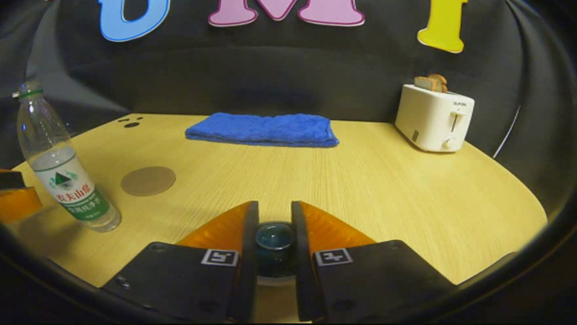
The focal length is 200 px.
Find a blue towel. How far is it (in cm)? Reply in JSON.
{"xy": [300, 129], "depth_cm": 44.3}
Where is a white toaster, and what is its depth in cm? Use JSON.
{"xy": [433, 112], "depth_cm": 30.3}
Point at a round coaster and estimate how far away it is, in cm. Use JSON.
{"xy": [146, 181], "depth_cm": 26.0}
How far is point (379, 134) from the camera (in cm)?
45.7
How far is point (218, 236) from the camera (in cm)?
9.1
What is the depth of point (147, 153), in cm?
35.0
